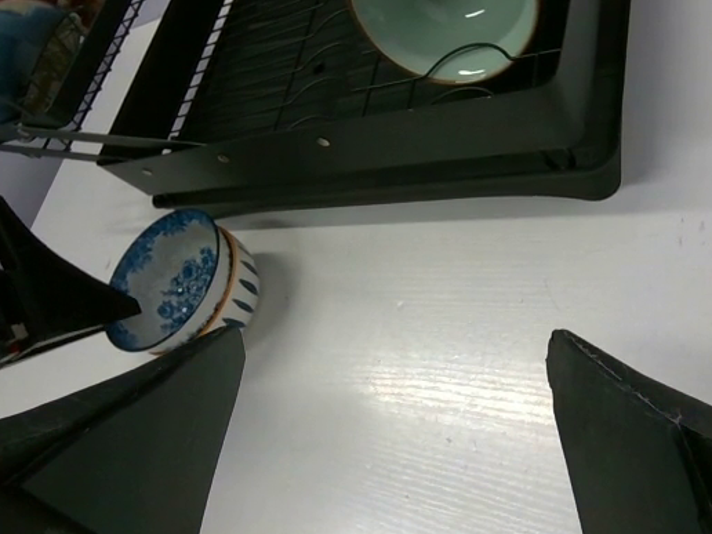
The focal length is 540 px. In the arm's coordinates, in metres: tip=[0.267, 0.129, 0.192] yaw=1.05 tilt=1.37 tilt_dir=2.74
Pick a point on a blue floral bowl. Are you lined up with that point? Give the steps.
Blue floral bowl: at (174, 269)
Where the gripper would land if lowered vertically: (574, 441)
Offset right in the image ~ -0.309 m
Offset up in the image ~ 0.158 m
Image right, in the arm's axes = (cos(yaw), sin(yaw)) = (cos(1.05), sin(1.05)) = (0.498, 0.867)
Image up, in the arm's axes = (-sin(yaw), cos(yaw)) = (-0.867, 0.498)
Move = offset right * image right + offset up * image up = -0.309 * (0.498, 0.867) + 0.158 * (-0.867, 0.498) = (-0.291, -0.189) m
Goal = tip + move = (0.267, 0.129) + (-0.291, -0.189) = (-0.024, -0.060) m
Length of the move = sqrt((-0.291)**2 + (-0.189)**2) = 0.347 m
Lined up (within 0.02 m)? 0.347 >= 0.02, so no
